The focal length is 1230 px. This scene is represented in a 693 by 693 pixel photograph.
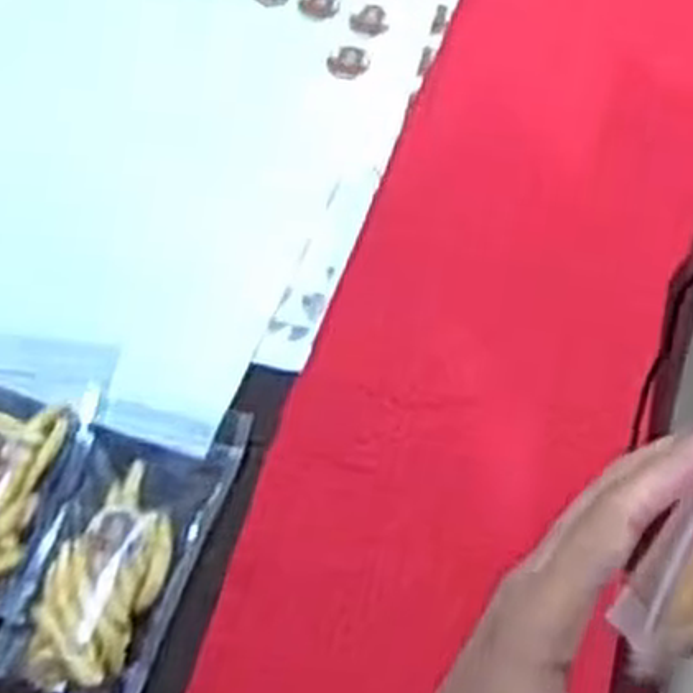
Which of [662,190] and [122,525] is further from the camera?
[662,190]

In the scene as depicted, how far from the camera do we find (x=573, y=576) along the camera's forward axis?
1.134ft

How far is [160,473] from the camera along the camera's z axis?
0.76m

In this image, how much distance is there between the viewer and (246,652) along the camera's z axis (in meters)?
0.72

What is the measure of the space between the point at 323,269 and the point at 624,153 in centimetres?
21.6

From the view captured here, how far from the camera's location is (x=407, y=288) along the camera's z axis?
2.606 ft

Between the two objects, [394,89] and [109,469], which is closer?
[109,469]

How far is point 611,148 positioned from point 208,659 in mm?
398

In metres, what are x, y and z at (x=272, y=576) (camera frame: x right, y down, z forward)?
(-0.039, 0.127, 0.737)

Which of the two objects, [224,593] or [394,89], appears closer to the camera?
[224,593]

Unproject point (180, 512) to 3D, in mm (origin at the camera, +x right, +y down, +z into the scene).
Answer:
(-92, 92, 744)

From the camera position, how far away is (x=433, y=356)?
0.80 meters

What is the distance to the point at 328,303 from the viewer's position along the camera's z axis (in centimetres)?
79.1

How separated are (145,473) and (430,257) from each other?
0.22m

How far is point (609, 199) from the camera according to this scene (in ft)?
2.67

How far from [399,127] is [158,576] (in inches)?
12.83

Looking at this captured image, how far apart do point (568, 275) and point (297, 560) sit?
253 mm

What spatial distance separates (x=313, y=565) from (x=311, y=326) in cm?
14.3

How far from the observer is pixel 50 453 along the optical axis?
0.75 meters

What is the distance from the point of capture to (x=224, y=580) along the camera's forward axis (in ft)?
2.36

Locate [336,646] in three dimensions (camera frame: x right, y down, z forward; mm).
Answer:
(-3, 170, 754)
